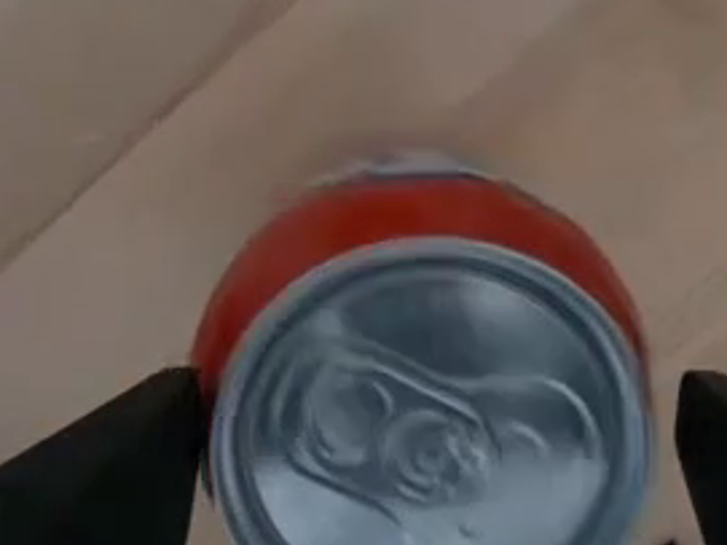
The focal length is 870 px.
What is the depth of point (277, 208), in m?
0.229
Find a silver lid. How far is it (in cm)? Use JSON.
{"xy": [430, 420], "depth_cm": 9.8}
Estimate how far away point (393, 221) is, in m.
0.100
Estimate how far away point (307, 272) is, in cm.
9.7
